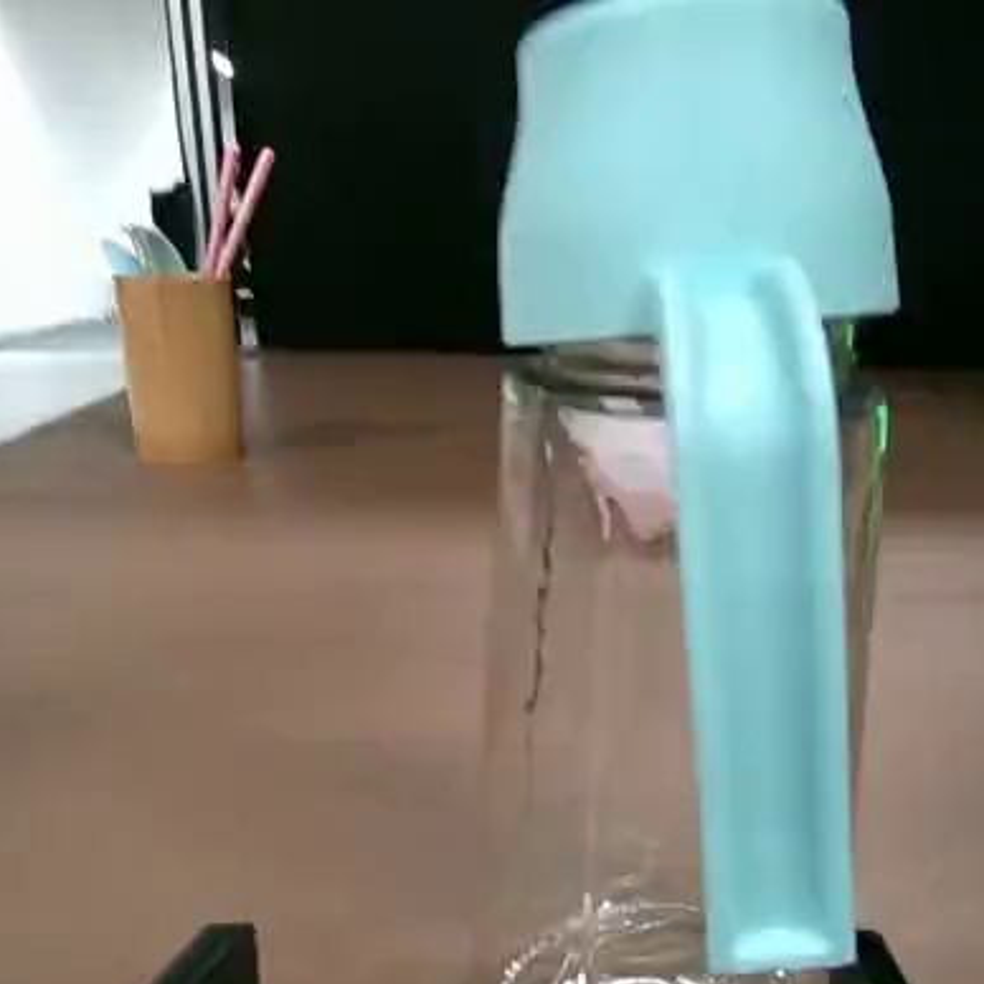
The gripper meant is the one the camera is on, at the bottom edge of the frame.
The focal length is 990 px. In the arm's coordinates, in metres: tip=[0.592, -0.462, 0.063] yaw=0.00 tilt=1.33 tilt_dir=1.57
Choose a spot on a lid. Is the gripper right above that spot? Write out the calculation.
Lid: pixel (696, 168)
Where the gripper would land: below the image
Gap right in the image: about 0.021 m
Gap up in the image: about 0.021 m
Image right, in the arm's axes = (cos(yaw), sin(yaw)) = (cos(0.00), sin(0.00)) = (1.000, 0.000)
Image up, in the arm's axes = (-sin(yaw), cos(yaw)) = (0.000, 1.000)
Move = gap right * image right + gap up * image up = 0.021 * (1.000, 0.000) + 0.021 * (0.000, 1.000) = (0.021, 0.021) m
Goal = tip + move = (0.592, -0.462) + (0.021, 0.021) = (0.613, -0.441) m
Distance to move = sqrt(0.021^2 + 0.021^2) = 0.030 m
Lined up (within 0.02 m)? 0.030 >= 0.02, so no
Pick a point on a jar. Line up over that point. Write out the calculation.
Jar: pixel (660, 835)
Where the gripper would land: below the image
Gap right in the image: about 0.018 m
Gap up in the image: about 0.027 m
Image right, in the arm's axes = (cos(yaw), sin(yaw)) = (cos(0.00), sin(0.00)) = (1.000, 0.000)
Image up, in the arm's axes = (-sin(yaw), cos(yaw)) = (0.000, 1.000)
Move = gap right * image right + gap up * image up = 0.018 * (1.000, 0.000) + 0.027 * (0.000, 1.000) = (0.018, 0.027) m
Goal = tip + move = (0.592, -0.462) + (0.018, 0.027) = (0.610, -0.435) m
Distance to move = sqrt(0.018^2 + 0.027^2) = 0.032 m
Lined up before moving (within 0.02 m)? 0.032 >= 0.02, so no
